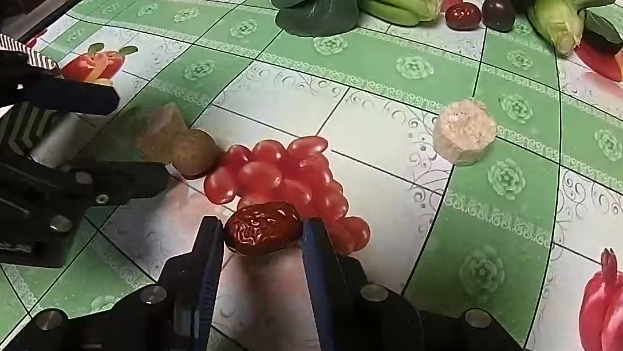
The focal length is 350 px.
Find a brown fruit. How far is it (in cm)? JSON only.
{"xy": [265, 227], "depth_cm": 12.2}
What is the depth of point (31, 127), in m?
0.213
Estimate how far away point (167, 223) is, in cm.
15.9
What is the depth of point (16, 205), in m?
0.092
